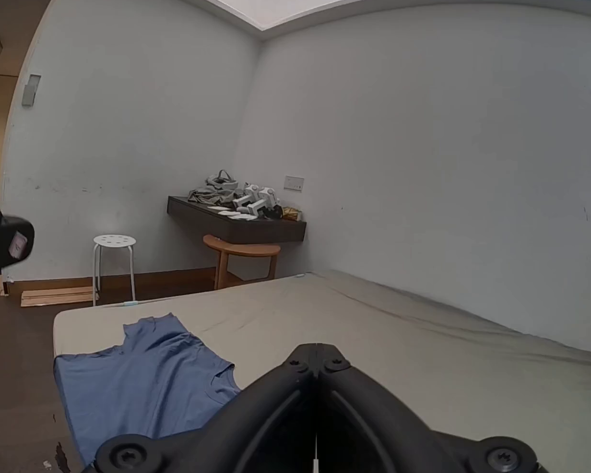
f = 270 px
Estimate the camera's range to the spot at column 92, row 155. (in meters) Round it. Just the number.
1.5
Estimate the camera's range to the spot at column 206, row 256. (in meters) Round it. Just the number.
2.4
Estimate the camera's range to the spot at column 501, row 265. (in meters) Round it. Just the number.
1.1
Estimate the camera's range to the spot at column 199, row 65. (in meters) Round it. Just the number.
1.9
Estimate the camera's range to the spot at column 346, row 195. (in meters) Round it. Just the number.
1.7
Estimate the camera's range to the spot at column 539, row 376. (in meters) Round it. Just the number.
0.6
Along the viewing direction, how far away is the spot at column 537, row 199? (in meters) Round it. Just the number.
0.9
